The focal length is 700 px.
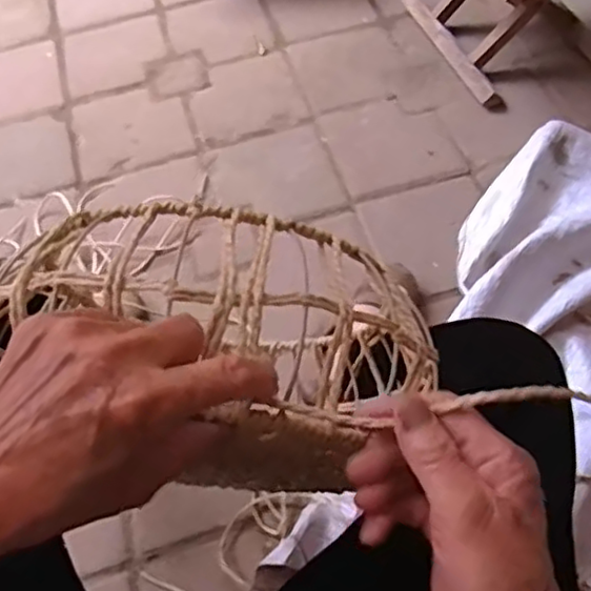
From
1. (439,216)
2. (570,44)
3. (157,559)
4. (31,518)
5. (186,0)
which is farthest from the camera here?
(186,0)

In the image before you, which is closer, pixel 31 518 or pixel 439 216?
pixel 31 518

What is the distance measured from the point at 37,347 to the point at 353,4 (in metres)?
1.260

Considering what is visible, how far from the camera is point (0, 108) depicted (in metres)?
1.302

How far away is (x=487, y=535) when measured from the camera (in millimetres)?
290

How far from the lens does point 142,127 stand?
1252 mm

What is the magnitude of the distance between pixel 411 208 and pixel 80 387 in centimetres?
86.4

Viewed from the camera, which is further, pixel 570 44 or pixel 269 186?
pixel 570 44

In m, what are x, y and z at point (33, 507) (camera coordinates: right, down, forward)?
(-0.101, 0.082, 0.285)

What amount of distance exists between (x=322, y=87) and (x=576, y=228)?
53.7 cm

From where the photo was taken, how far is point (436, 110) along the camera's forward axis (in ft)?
3.998

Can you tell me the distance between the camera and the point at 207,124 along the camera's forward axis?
1228 mm

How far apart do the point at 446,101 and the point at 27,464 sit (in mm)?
1084

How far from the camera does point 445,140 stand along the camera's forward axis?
46.37 inches

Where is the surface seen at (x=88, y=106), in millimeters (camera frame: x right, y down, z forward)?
(-375, -345, 1289)

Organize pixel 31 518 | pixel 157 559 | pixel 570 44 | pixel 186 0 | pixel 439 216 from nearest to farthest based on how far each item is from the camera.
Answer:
1. pixel 31 518
2. pixel 157 559
3. pixel 439 216
4. pixel 570 44
5. pixel 186 0

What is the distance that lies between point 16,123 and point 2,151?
0.211 ft

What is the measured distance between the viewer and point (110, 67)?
1.330 metres

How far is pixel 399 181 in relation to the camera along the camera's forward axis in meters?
1.122

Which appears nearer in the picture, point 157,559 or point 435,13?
point 157,559

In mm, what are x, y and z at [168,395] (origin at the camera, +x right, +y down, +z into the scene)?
(-51, 41, 295)

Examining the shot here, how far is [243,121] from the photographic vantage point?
1227 millimetres

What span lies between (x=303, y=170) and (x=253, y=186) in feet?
0.283
